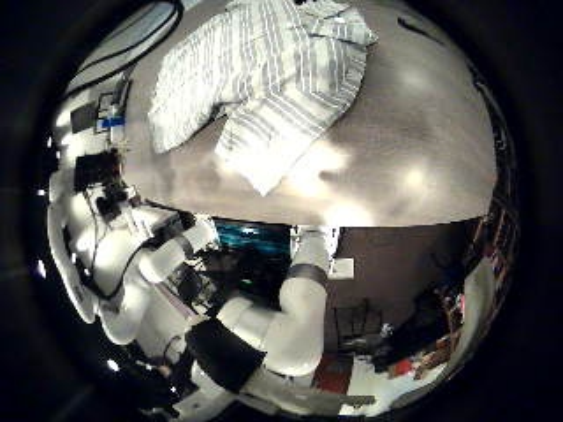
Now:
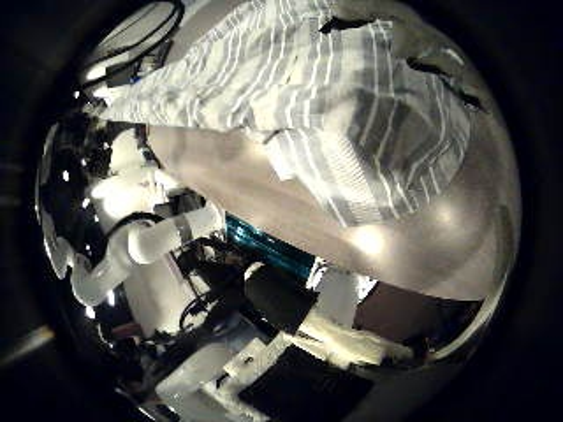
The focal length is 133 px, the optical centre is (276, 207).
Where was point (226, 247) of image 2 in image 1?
[222, 254]
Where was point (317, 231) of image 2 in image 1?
[278, 207]
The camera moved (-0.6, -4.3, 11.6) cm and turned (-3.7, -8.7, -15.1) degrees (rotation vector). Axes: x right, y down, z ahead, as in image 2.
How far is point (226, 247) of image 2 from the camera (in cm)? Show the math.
Same point in image 1: (222, 254)
Lens distortion: small
Without the rotation = (222, 254) rotated by (3.7, 8.7, 15.1) degrees = (236, 230)
Disparity in y = 230 − 247 = -17 px
Pixels from centre = 230 − 207 = 23 px
Depth = (focal length × move down − pixels from centre × move ahead) / disparity = (133 × (-4.3) − 23 × 11.6) / (-17) = (-571.9 − 266.8) / (-17) = -838.7 / (-17) = 49.3 cm
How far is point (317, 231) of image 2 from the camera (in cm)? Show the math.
Same point in image 1: (278, 207)
Lens distortion: small
Without the rotation = (278, 207) rotated by (3.7, 8.7, 15.1) degrees = (299, 202)
Disparity in y = 202 − 231 = -29 px
Pixels from centre = 202 − 207 = -5 px
Depth = (focal length × move down − pixels from centre × move ahead) / disparity = (133 × (-4.3) − (-5) × 11.6) / (-29) = (-571.9 − (-58)) / (-29) = -513.9 / (-29) = 17.7 cm
